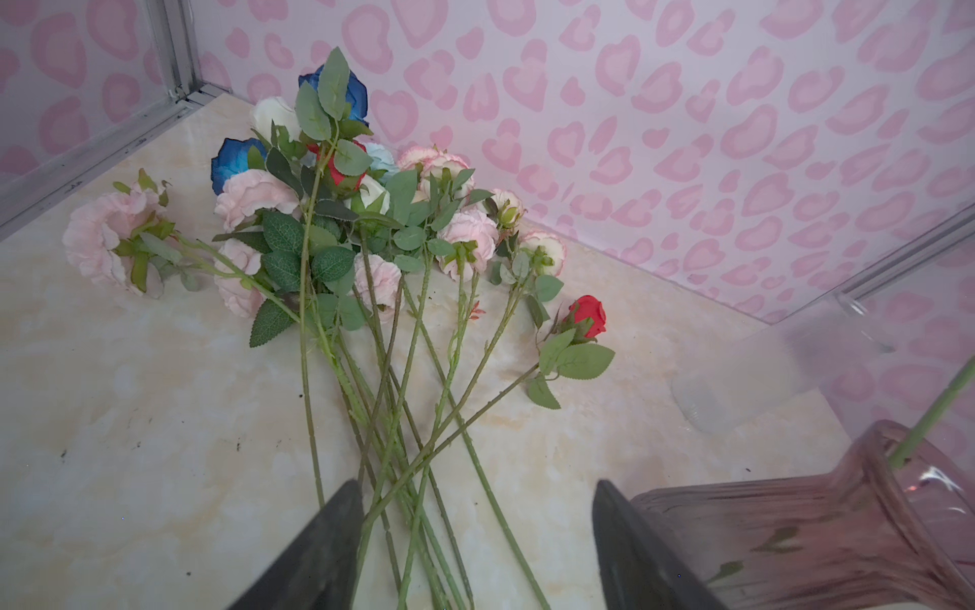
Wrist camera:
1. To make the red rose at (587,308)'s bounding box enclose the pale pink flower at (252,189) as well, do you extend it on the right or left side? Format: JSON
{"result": "left"}
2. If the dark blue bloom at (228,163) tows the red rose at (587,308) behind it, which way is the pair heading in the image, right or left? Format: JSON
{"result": "left"}
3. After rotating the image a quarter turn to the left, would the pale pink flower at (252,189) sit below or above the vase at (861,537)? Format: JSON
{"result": "below"}
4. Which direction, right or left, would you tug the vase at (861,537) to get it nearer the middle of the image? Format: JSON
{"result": "left"}
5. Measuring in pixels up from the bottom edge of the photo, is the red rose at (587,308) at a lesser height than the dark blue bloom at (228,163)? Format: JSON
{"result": "yes"}
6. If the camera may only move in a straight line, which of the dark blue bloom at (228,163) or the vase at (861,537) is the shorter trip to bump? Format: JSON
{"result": "the vase"}
